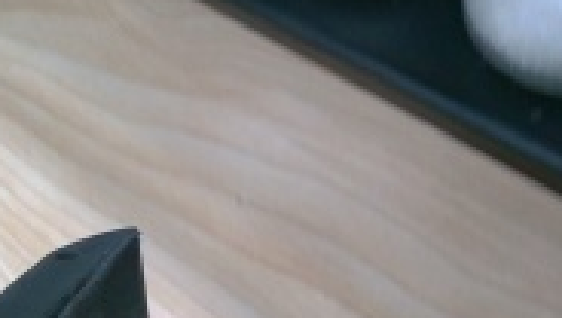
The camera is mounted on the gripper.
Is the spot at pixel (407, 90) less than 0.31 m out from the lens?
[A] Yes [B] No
[A] Yes
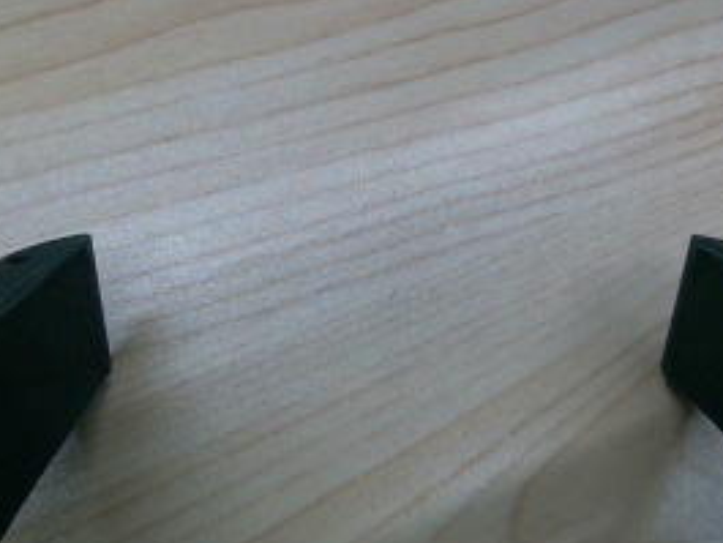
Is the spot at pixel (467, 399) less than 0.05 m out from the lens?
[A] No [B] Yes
[A] No
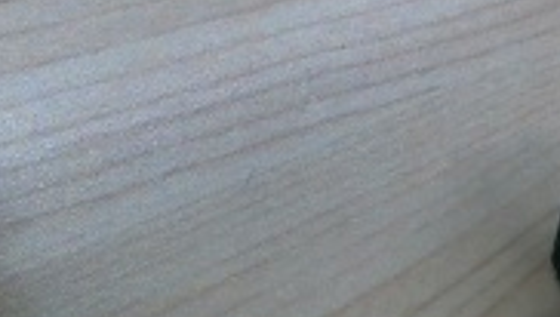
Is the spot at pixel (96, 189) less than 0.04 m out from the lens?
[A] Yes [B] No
[B] No
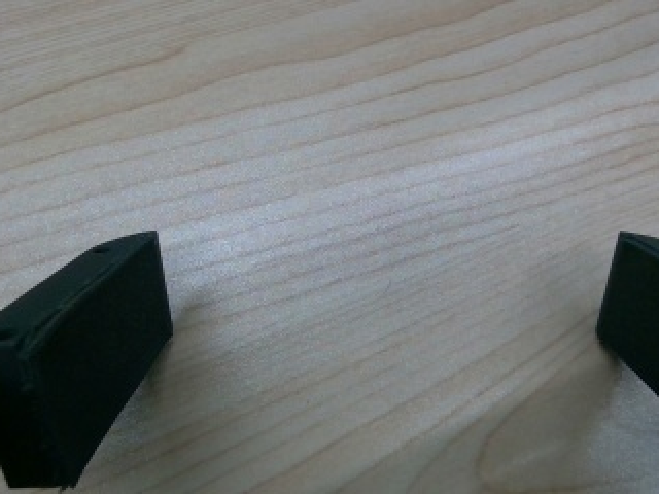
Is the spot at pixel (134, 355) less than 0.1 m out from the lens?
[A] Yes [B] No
[A] Yes
